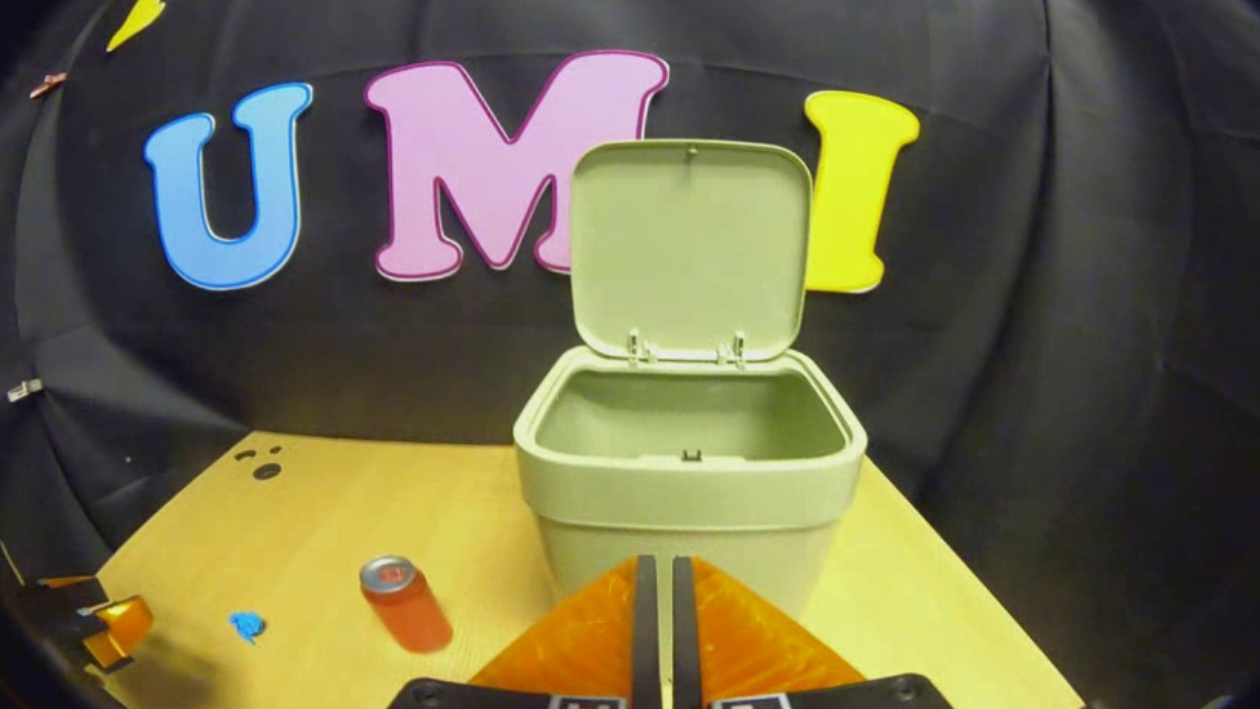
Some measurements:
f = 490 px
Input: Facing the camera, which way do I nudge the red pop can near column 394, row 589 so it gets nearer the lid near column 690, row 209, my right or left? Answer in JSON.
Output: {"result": "left"}
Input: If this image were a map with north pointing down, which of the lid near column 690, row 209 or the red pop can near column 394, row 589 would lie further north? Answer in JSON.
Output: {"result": "the red pop can"}
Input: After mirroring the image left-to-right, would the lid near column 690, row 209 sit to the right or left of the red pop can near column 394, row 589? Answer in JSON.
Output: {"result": "left"}
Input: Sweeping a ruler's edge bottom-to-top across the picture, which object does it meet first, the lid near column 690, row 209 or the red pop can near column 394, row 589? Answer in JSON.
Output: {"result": "the red pop can"}
